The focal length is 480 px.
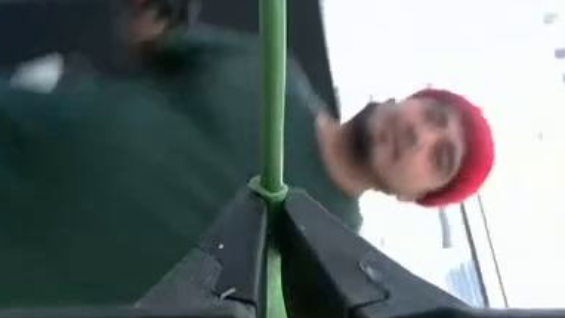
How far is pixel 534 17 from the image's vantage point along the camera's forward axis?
8.275 ft

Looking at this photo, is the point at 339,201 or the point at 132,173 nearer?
the point at 132,173

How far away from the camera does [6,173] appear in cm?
56.2

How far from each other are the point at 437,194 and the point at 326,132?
0.190 meters

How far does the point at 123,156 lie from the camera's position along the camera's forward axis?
57.2 cm

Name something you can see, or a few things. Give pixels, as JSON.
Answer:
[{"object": "green stem", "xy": [269, 21]}]

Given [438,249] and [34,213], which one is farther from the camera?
[438,249]

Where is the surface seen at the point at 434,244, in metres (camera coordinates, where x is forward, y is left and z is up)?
(2.209, -0.655, -0.372)

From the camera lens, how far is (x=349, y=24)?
261.2 cm

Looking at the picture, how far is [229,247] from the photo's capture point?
0.247 ft

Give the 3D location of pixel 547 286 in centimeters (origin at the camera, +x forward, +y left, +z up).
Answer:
(219.1, -111.5, -53.5)

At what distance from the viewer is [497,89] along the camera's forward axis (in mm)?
2453

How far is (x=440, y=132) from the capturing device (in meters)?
0.722

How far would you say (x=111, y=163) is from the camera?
56.6 centimetres

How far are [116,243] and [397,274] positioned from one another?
0.532 metres

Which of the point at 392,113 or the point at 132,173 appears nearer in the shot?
the point at 132,173

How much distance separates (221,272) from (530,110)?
2618mm
